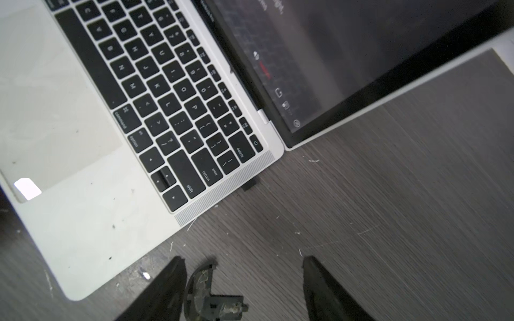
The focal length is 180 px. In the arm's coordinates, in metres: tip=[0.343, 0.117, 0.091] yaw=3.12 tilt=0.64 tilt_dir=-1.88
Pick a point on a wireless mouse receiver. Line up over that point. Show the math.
Wireless mouse receiver: pixel (252, 185)
Going straight down, the gripper lands at: (231, 230)
Gap right in the image ≈ 0.018 m
Gap up in the image ≈ 0.040 m
Image right, in the arm's axes = (cos(yaw), sin(yaw)) = (cos(3.12), sin(3.12)) = (-1.000, 0.022)
Image up, in the arm's axes = (-sin(yaw), cos(yaw)) = (-0.022, -1.000)
Move = gap right * image right + gap up * image up = 0.018 * (-1.000, 0.022) + 0.040 * (-0.022, -1.000) = (-0.019, -0.040) m
New position = tip + move = (0.343, 0.117) + (-0.019, -0.040) = (0.324, 0.077) m
Length of the move = sqrt((-0.019)^2 + (-0.040)^2) = 0.044 m
Lined up already (within 0.02 m)? 0.044 >= 0.02, so no
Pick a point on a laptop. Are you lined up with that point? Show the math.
Laptop: pixel (83, 222)
Going straight down, the gripper lands at: (231, 230)
Gap right in the image ≈ -0.122 m
Gap up in the image ≈ 0.010 m
Image right, in the arm's axes = (cos(yaw), sin(yaw)) = (cos(3.12), sin(3.12)) = (-1.000, 0.022)
Image up, in the arm's axes = (-sin(yaw), cos(yaw)) = (-0.022, -1.000)
Move = gap right * image right + gap up * image up = -0.122 * (-1.000, 0.022) + 0.010 * (-0.022, -1.000) = (0.122, -0.013) m
New position = tip + move = (0.343, 0.117) + (0.122, -0.013) = (0.465, 0.104) m
Length of the move = sqrt(0.122^2 + (-0.013)^2) = 0.123 m
Lined up (within 0.02 m)? 0.123 >= 0.02, so no
